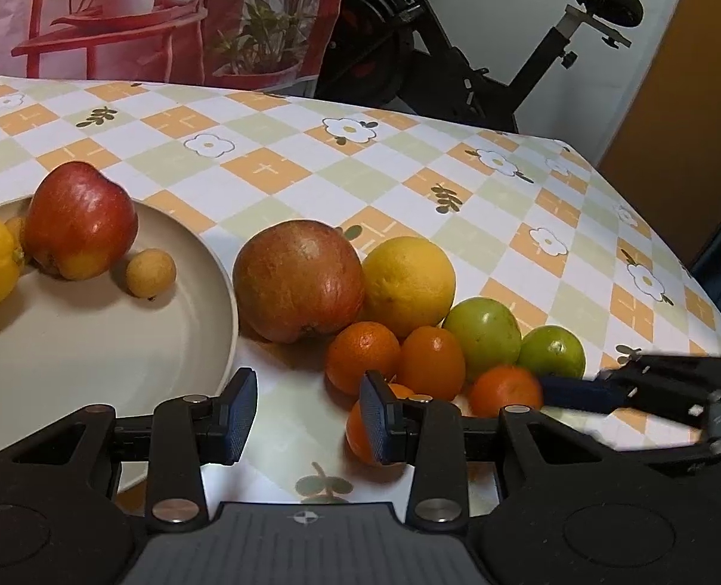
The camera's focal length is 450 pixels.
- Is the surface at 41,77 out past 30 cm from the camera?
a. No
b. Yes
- b.
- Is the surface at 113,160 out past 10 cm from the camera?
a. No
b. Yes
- b.
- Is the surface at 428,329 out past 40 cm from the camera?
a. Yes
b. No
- b.
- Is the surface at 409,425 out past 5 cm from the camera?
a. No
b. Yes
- b.
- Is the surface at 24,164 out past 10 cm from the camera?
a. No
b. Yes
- b.
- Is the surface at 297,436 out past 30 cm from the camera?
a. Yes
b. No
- b.
